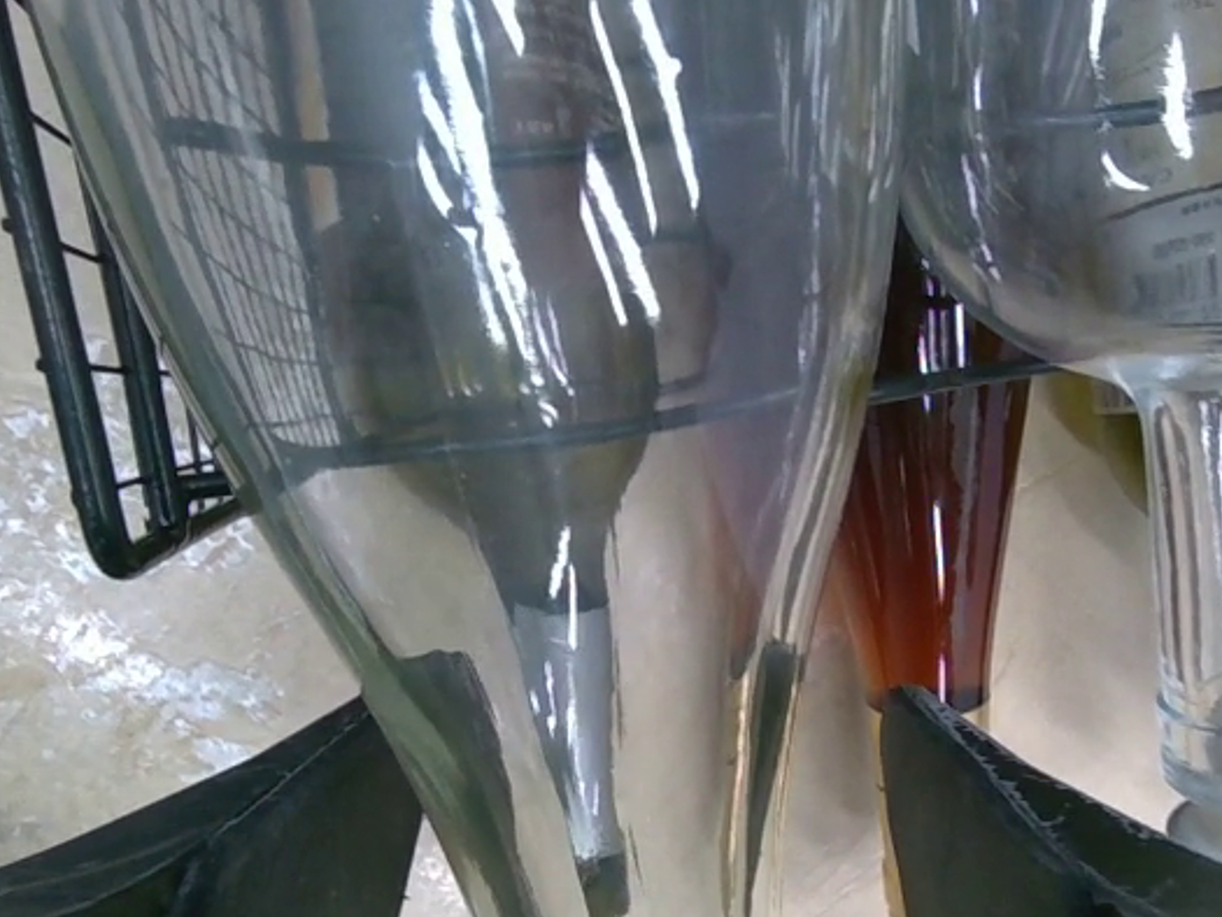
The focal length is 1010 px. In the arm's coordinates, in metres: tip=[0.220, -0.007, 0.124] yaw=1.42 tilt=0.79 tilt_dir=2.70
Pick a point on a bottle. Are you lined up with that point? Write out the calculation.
Bottle: pixel (915, 557)
Spot straight below the gripper: (548, 590)
Gap right in the picture ~ 0.076 m
Gap up in the picture ~ 0.013 m
Picture right, in the arm's axes = (cos(yaw), sin(yaw)) = (cos(1.42), sin(1.42)) = (0.150, 0.989)
Picture up, in the arm's axes = (-sin(yaw), cos(yaw)) = (-0.989, 0.150)
Move = gap right * picture right + gap up * picture up = 0.076 * (0.150, 0.989) + 0.013 * (-0.989, 0.150) = (-0.001, 0.077) m
Target = tip + move = (0.220, -0.007) + (-0.001, 0.077) = (0.219, 0.070) m
Distance to move = sqrt((-0.001)**2 + 0.077**2) = 0.077 m
Lined up (within 0.02 m)? 0.077 >= 0.02, so no
